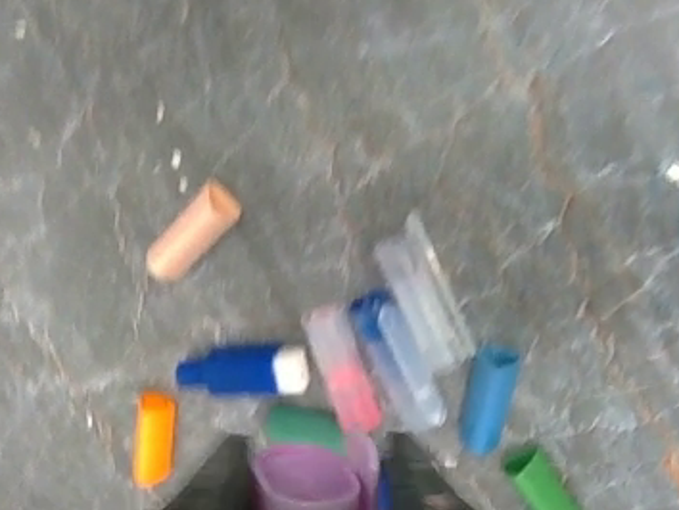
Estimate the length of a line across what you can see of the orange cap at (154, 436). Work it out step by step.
Physical size ~ 3.4 cm
Endpoints: (152, 488), (157, 392)
Size in the image = sqrt((157 - 152)**2 + (488 - 392)**2) = 96 px
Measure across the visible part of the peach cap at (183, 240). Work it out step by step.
Physical size ~ 3.4 cm
Endpoints: (149, 275), (231, 192)
Size in the image = sqrt((231 - 149)**2 + (275 - 192)**2) = 117 px
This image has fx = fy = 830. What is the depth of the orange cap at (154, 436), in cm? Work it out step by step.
Depth = focal length * physical size / size in the image = 830 * 3.4 / 96 = 29.4 cm
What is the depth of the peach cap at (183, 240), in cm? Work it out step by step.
Depth = focal length * physical size / size in the image = 830 * 3.4 / 117 = 24.1 cm
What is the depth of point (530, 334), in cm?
23.0
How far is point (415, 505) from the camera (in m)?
0.107
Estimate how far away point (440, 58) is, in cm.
20.4
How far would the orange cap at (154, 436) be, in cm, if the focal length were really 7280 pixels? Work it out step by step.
Depth = focal length * physical size / size in the image = 7280 * 3.4 / 96 = 257.8 cm
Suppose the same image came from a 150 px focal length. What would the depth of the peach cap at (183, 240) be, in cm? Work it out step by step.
Depth = focal length * physical size / size in the image = 150 * 3.4 / 117 = 4.4 cm
